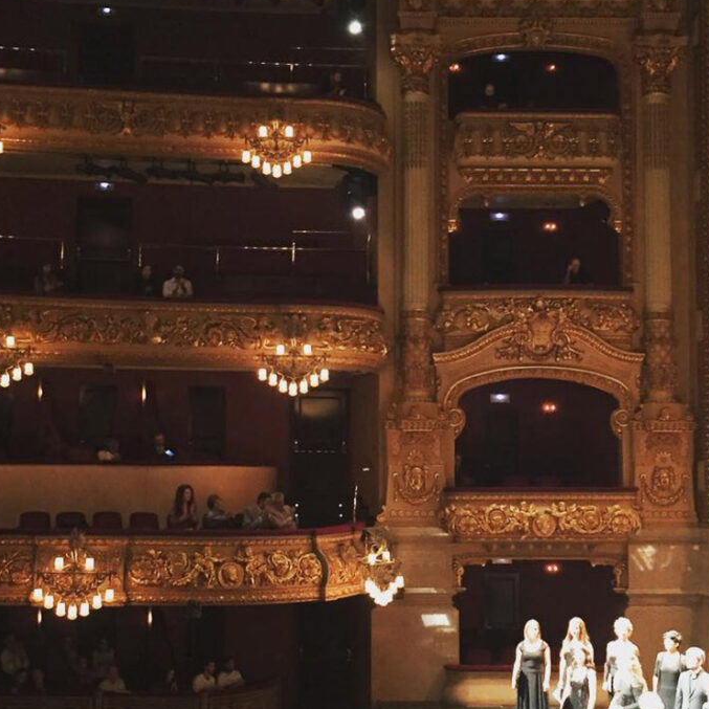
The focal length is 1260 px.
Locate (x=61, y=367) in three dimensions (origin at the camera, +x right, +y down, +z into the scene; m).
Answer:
(-4.76, 0.21, 20.50)

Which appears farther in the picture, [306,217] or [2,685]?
[306,217]

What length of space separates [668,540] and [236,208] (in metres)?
9.07

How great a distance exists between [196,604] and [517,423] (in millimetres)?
7269

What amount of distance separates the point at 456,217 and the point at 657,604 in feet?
22.6

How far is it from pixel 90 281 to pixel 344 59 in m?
5.80

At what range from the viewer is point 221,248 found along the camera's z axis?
20.1 metres

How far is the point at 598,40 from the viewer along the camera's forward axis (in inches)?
808

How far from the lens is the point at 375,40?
20.6m

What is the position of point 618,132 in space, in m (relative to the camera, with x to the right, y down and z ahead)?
(4.23, -3.56, 20.35)

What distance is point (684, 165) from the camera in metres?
20.4

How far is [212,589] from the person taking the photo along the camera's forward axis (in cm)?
1800

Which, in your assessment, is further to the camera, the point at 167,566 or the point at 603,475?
the point at 603,475

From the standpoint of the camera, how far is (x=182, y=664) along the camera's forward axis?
20501mm

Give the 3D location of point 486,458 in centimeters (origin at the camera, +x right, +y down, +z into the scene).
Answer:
(236, 185, 2249)

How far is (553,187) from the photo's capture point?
20467mm

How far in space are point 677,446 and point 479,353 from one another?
11.2 ft

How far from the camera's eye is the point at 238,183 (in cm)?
2160

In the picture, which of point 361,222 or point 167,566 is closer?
point 167,566

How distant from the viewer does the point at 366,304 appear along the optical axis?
64.0 feet

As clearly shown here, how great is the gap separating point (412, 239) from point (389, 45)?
127 inches
